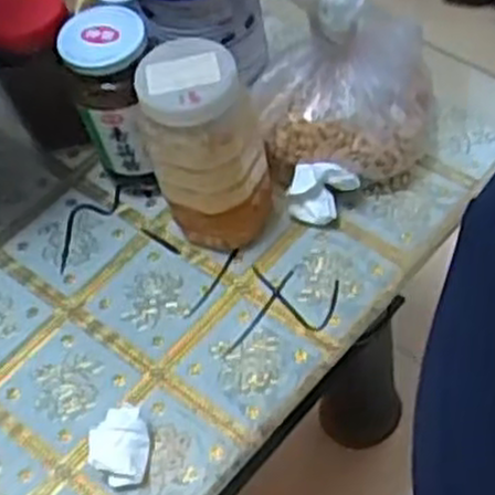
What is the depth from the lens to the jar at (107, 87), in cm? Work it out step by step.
Edges: (110, 4), (118, 183)
Actual size across the view ≈ 14.5 cm
Size in the image = √((118 − 110)² + (183 − 4)²) = 179 px
Focal length ≈ 850 px
Depth = focal length × actual size / size in the image = 850 × 14.5 / 179 = 68.9 cm
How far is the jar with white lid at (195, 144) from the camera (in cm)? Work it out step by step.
Edges: (172, 40), (237, 249)
Actual size across the view ≈ 16.7 cm
Size in the image = √((237 − 172)² + (249 − 40)²) = 219 px
Depth = focal length × actual size / size in the image = 850 × 16.7 / 219 = 64.8 cm
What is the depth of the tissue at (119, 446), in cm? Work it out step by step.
Edges: (119, 406), (119, 489)
Actual size across the view ≈ 5.9 cm
Size in the image = 489 − 406 = 83 px
Depth = focal length × actual size / size in the image = 850 × 5.9 / 83 = 60.4 cm
